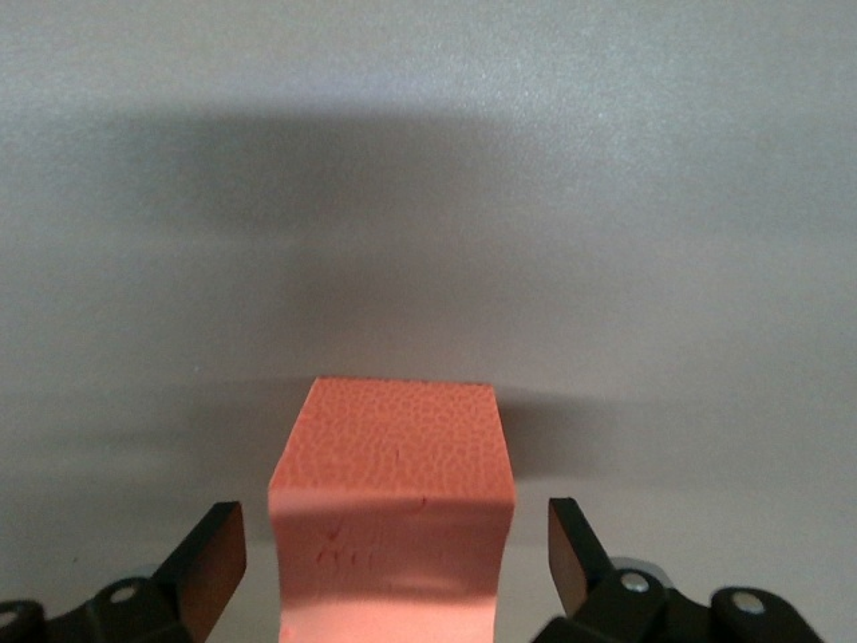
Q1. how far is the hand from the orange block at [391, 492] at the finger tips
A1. 4.4 cm in a straight line.

